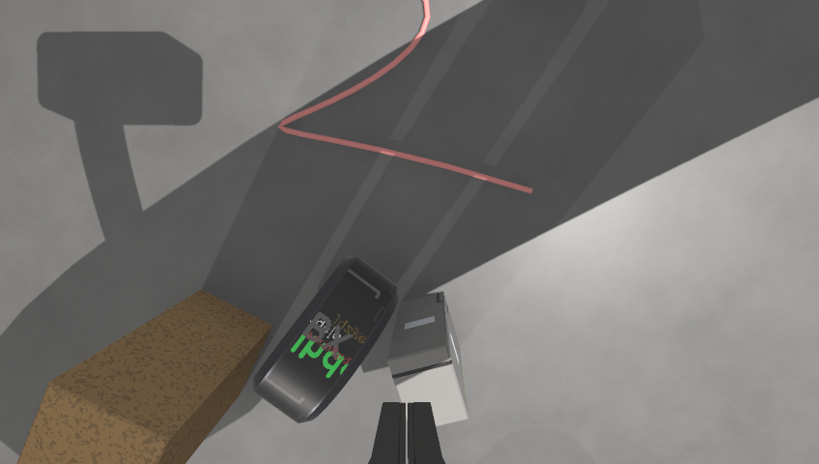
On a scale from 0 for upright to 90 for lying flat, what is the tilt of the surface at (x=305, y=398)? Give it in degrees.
Around 73°.
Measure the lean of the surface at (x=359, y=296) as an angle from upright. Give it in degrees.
Around 32°.
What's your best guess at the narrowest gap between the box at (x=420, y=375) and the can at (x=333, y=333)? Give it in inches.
Around 0.3 inches.
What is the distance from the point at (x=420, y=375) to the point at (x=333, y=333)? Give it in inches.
Around 1.7 inches.
